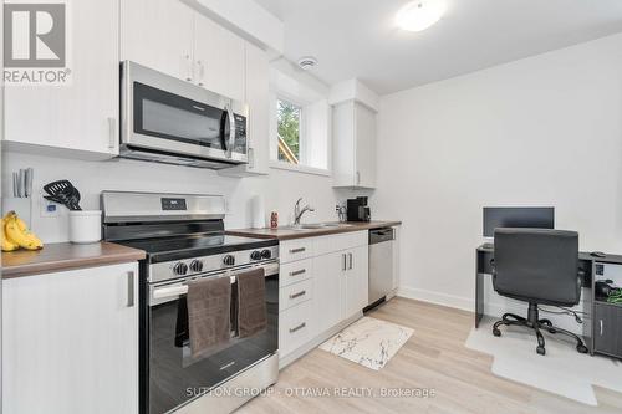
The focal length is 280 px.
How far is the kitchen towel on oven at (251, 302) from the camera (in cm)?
162.0
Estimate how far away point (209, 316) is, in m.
1.384
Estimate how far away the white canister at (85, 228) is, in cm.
142.6
